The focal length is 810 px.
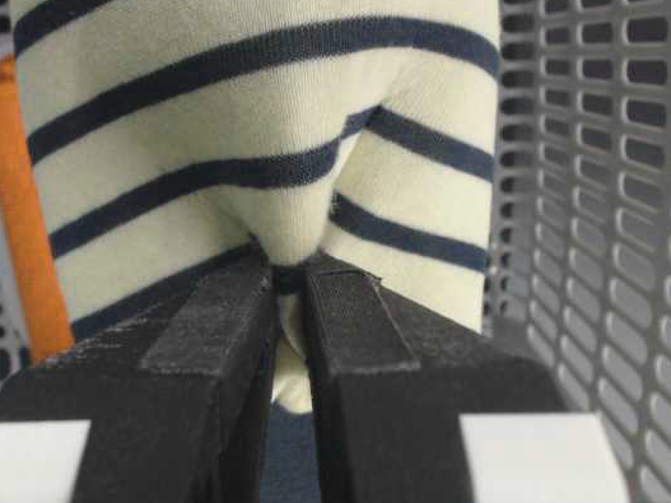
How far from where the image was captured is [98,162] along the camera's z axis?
0.537 ft

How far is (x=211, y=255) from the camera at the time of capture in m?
0.165

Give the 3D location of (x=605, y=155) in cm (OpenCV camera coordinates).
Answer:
(11.8, -4.2, 35.9)

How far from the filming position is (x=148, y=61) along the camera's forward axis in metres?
0.156

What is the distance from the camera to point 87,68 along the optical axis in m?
0.159

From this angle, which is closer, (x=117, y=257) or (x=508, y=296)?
(x=117, y=257)

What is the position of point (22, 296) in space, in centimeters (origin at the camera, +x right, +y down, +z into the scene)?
(-13.7, 2.0, 34.9)

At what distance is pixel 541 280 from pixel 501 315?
0.118 feet

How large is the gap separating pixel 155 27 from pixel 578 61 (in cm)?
26.5

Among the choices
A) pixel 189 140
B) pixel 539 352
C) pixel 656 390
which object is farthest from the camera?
pixel 539 352

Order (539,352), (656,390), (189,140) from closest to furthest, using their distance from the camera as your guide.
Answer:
(189,140) → (656,390) → (539,352)

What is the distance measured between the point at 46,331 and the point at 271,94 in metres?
0.237

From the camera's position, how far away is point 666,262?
317 millimetres

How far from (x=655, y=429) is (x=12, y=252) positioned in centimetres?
27.8

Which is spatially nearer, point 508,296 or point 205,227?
point 205,227

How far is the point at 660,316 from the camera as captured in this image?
324 mm

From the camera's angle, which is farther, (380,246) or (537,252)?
(537,252)

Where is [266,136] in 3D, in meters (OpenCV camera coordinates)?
(-0.013, -0.022, 0.153)

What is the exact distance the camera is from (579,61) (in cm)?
37.0

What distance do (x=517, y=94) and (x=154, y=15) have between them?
1.016ft

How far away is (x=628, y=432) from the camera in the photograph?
0.362m

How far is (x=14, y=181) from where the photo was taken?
32.2 centimetres
